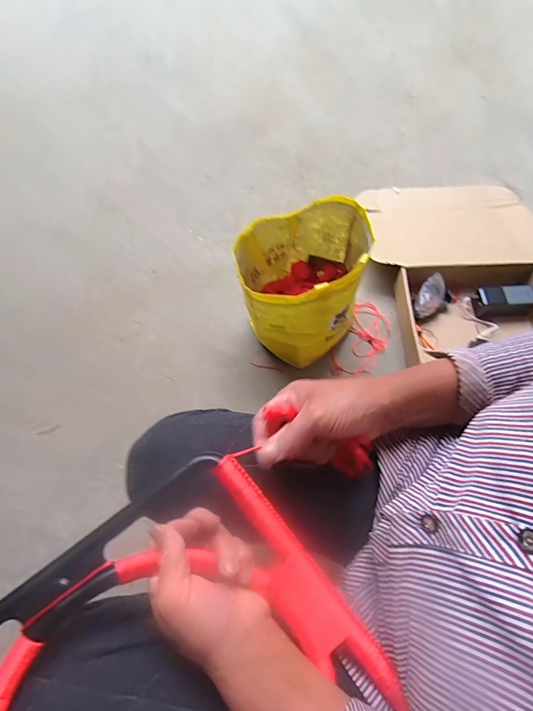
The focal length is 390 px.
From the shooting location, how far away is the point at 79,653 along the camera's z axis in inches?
11.60

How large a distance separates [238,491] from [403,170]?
1.10 m

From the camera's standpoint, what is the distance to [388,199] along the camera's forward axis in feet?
3.50

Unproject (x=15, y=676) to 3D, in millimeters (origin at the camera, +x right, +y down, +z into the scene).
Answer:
(-184, 236, 271)

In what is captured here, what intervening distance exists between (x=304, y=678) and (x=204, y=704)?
83 millimetres

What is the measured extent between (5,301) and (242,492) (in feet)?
2.96

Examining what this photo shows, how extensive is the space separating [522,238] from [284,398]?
966 mm

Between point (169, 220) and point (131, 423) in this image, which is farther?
point (169, 220)

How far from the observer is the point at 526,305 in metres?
0.86

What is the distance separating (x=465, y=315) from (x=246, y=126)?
0.80 metres

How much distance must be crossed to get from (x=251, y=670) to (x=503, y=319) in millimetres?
904

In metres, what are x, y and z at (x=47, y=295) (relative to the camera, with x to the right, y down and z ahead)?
(-0.537, -0.143, 0.987)

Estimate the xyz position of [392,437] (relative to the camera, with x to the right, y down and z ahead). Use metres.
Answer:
(0.129, 0.085, 0.384)

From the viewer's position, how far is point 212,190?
41.38 inches

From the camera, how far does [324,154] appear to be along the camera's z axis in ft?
3.76

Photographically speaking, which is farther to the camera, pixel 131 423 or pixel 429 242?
pixel 429 242

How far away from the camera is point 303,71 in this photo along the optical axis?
3.897 feet

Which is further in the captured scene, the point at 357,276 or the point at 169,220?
the point at 169,220

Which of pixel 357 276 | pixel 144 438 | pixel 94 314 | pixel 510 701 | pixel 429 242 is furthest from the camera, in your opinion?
pixel 429 242

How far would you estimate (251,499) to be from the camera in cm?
33.6

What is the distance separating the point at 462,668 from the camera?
0.917ft

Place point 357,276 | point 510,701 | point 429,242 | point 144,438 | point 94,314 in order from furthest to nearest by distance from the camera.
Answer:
point 429,242, point 94,314, point 357,276, point 144,438, point 510,701

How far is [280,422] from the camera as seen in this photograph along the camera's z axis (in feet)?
1.15
